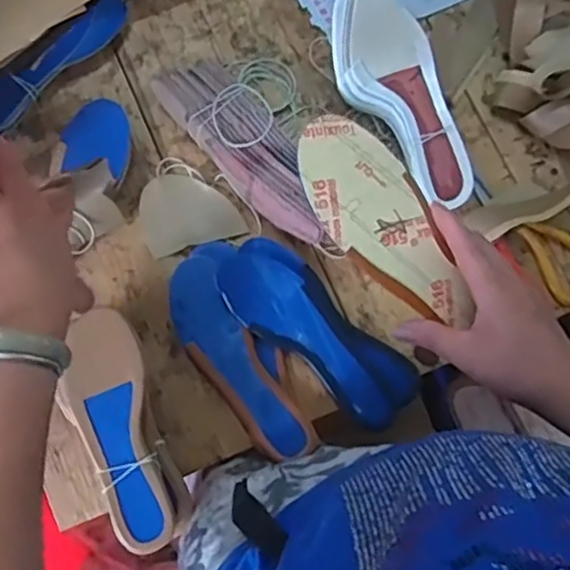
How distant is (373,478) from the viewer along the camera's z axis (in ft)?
1.332

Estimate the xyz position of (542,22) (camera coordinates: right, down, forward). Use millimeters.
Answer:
(280, -293, 779)

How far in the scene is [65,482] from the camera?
0.692 m

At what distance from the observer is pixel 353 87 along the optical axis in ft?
2.402

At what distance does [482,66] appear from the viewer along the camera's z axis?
0.824m

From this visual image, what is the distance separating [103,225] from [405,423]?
51.2 centimetres

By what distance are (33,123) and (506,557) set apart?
68.4 cm

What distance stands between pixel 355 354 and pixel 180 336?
0.615 feet

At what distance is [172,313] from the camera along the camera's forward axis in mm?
727

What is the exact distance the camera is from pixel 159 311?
734mm

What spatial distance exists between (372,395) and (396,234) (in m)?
0.282

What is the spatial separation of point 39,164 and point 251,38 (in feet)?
0.959

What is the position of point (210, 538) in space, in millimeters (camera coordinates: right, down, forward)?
(-68, 221, 598)

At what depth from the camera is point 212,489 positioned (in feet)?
2.193

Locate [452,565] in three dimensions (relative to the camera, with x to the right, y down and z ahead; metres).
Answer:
(0.060, 0.102, 0.260)

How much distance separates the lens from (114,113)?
73.4 centimetres

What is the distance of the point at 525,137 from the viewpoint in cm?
80.5

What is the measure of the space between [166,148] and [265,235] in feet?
0.511
